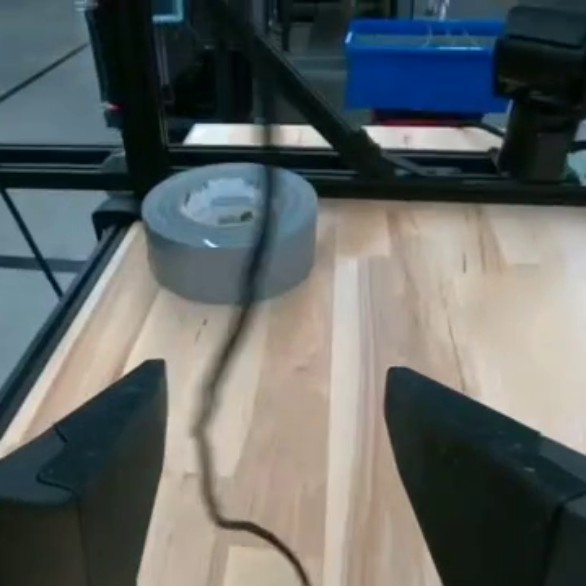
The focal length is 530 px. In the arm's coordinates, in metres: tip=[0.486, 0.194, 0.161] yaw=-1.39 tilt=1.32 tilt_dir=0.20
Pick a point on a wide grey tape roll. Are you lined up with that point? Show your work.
Wide grey tape roll: pixel (201, 204)
Where the gripper would land if lowered vertically: below the picture
Error right in the picture ~ -0.045 m
Error up in the picture ~ 0.316 m
Picture right, in the arm's axes = (cos(yaw), sin(yaw)) = (cos(-1.39), sin(-1.39)) = (0.180, -0.984)
Picture up, in the arm's axes = (-sin(yaw), cos(yaw)) = (0.984, 0.180)
Move = error right * picture right + error up * picture up = -0.045 * (0.180, -0.984) + 0.316 * (0.984, 0.180) = (0.303, 0.101) m
Target = tip + move = (0.486, 0.194) + (0.303, 0.101) = (0.789, 0.295) m
Distance to move = sqrt(0.303**2 + 0.101**2) = 0.319 m
Lined up (within 0.02 m)? 0.319 >= 0.02, so no
